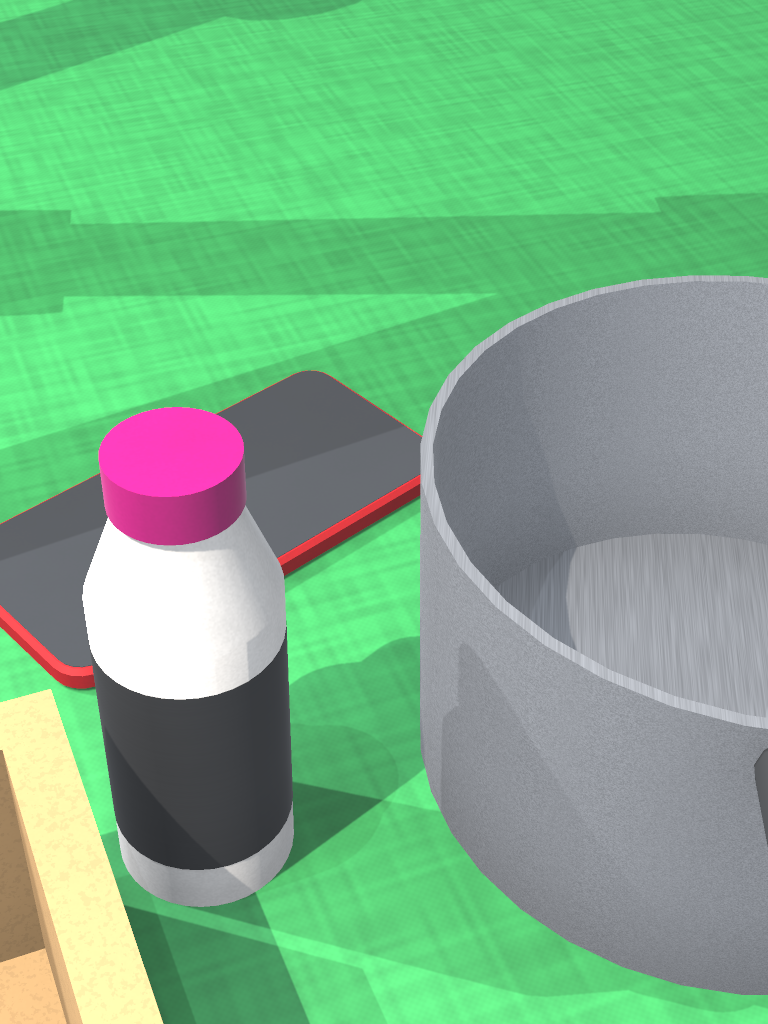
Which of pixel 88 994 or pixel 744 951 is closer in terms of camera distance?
pixel 88 994

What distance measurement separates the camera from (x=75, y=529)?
1.603ft

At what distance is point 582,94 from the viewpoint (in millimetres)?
738

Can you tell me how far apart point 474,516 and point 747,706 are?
3.64 inches

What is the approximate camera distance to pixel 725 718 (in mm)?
317

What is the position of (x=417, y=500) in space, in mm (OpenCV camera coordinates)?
(11, -4, 514)

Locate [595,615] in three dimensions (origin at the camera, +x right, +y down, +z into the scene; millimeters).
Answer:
(62, 31, 469)

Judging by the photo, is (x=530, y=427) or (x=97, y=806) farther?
(x=530, y=427)

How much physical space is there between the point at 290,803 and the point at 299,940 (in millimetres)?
33

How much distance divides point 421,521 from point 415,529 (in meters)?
0.123

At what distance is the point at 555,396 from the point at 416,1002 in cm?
17.1

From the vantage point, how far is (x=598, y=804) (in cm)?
35.0

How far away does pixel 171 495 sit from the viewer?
0.318 m

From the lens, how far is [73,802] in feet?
1.062

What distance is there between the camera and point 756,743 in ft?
1.044

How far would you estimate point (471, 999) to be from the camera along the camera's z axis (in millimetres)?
375

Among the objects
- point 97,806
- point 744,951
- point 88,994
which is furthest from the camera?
point 97,806

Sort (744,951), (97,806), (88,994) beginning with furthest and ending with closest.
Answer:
(97,806) > (744,951) > (88,994)

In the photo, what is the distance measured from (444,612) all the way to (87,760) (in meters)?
0.120

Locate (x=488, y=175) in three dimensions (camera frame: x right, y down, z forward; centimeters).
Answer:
(4.5, -14.4, 67.8)

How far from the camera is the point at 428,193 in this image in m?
0.666

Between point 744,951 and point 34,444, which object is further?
point 34,444

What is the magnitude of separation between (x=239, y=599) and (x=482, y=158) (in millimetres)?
398
